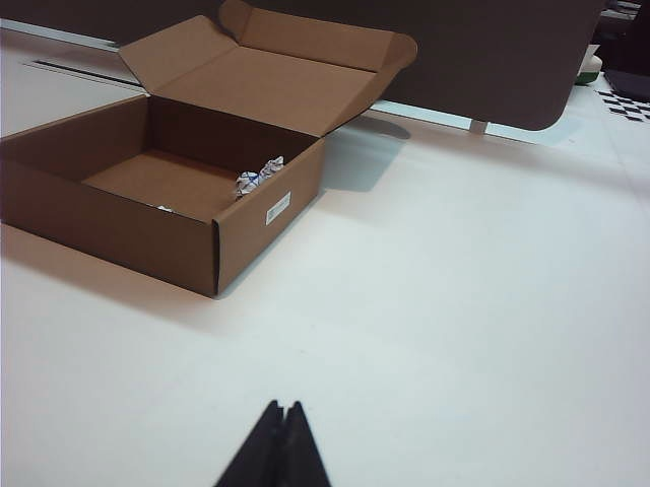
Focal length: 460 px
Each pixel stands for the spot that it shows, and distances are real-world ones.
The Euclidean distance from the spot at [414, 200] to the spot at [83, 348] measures 33.4 cm.
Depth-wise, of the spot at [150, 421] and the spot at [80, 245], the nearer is the spot at [150, 421].
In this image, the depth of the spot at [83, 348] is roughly 27.3 cm.
